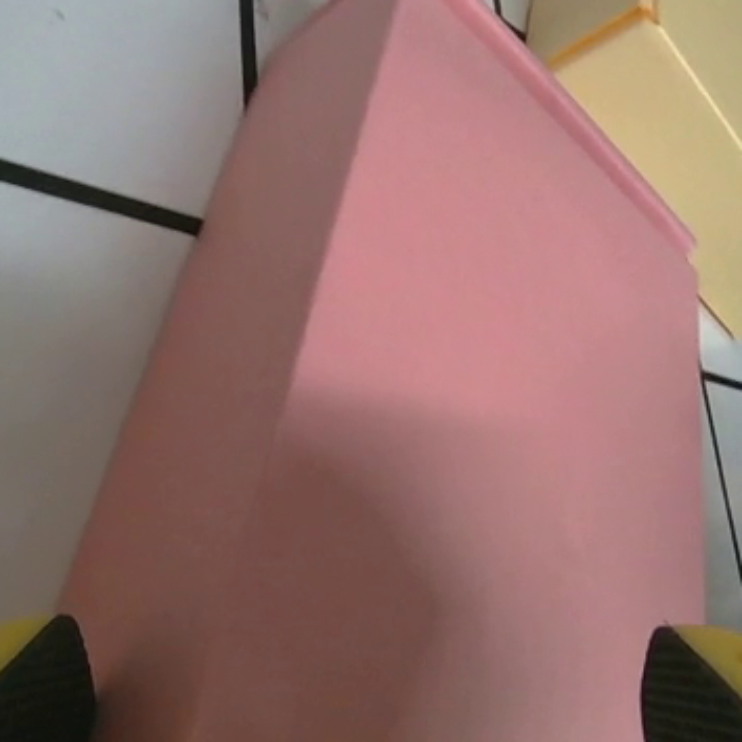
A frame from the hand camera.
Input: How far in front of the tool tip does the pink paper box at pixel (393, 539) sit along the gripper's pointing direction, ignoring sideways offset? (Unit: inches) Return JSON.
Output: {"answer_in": 0.6}
